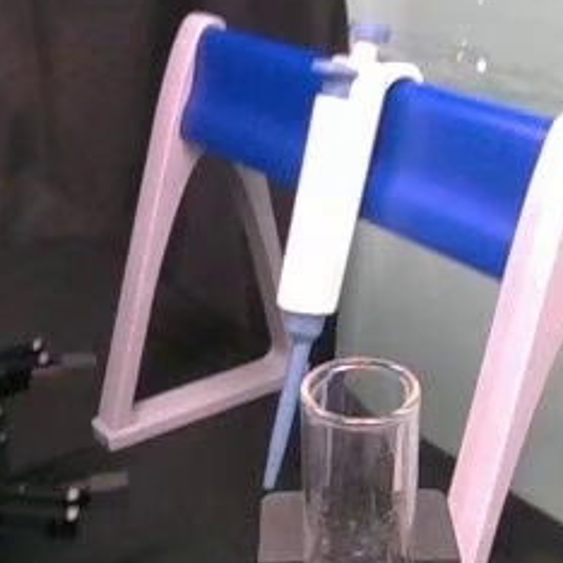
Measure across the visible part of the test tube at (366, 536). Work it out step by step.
Real span ≈ 1.5 cm
Edges: (306, 536), (410, 536)
Span in pixels = 410 - 306 = 104 px
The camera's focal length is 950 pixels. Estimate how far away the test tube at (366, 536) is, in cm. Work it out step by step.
Depth = focal length × real span / span in pixels = 950 × 1.5 / 104 = 13.7 cm
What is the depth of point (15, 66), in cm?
86.9
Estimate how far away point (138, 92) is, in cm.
93.0
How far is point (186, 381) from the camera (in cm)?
70.9
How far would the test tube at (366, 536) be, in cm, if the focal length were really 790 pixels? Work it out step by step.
Depth = focal length × real span / span in pixels = 790 × 1.5 / 104 = 11.4 cm
